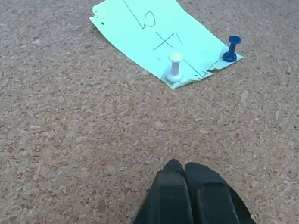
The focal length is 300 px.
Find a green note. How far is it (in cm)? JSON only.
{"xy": [160, 29], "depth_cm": 17.4}
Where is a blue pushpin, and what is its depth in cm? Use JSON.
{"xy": [231, 48], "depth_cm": 15.5}
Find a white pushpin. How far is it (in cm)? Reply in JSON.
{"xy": [175, 67], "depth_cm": 13.6}
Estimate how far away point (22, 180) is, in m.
0.10
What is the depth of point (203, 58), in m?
0.16
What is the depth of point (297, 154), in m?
0.12
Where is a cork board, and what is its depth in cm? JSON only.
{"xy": [32, 153], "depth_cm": 10.8}
